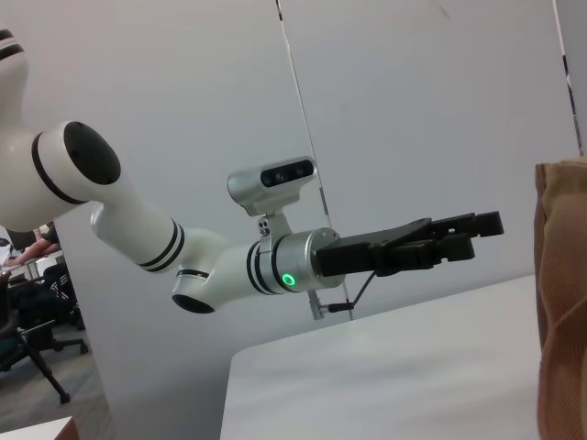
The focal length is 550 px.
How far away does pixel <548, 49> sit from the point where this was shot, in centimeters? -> 85.8 cm
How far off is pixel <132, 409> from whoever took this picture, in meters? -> 0.881 m
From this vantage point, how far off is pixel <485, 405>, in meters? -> 0.549 m
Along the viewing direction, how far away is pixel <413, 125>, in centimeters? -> 86.1 cm
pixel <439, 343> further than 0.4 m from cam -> yes
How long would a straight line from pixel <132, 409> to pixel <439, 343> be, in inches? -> 19.4 in
